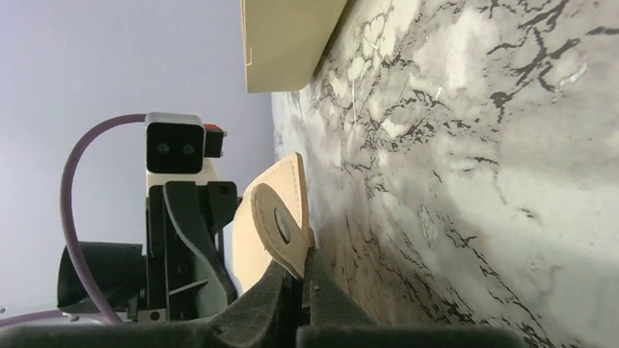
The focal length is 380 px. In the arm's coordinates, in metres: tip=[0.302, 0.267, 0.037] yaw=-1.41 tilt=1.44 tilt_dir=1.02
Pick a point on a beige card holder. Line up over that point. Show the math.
Beige card holder: at (273, 234)
Spot straight below the gripper: (374, 250)
Error right in the picture: about 0.025 m, after correcting for the viewing angle (in raw pixels, the point is left of the landing spot)
Error up in the picture: about 0.014 m
Picture right, in the arm's axes = (cos(yaw), sin(yaw)) = (cos(-1.41), sin(-1.41)) = (0.160, -0.987)
Picture up, in the arm's axes = (-sin(yaw), cos(yaw)) = (0.987, 0.160)
Move = error right * picture right + error up * picture up = 0.025 * (0.160, -0.987) + 0.014 * (0.987, 0.160) = (0.018, -0.022) m
Goal = tip + move = (0.302, 0.267) + (0.018, -0.022) = (0.320, 0.245) m
Length of the move = sqrt(0.018^2 + (-0.022)^2) = 0.028 m
Already lined up (within 0.02 m)? 0.028 >= 0.02, so no
